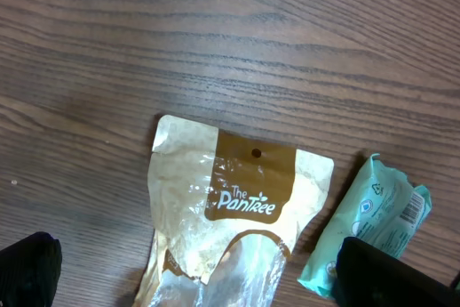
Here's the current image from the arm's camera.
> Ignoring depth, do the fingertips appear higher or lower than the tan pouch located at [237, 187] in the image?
The fingertips are lower in the image.
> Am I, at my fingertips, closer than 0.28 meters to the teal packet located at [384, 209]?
Yes
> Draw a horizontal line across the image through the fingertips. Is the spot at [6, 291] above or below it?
In the image, the spot at [6, 291] is below the fingertips.
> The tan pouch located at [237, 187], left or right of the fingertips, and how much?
The lateral move that lines the hand up with the tan pouch is 0.030 meters to the right.
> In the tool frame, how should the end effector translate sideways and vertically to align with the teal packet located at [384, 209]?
To line the gripper up with the teal packet located at [384, 209] in its own frame, it should move 0.154 meters to the right and 0.076 meters down.
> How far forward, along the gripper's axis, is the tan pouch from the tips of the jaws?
The gripper's remaining advance to be level with the tan pouch is 0.102 meters.
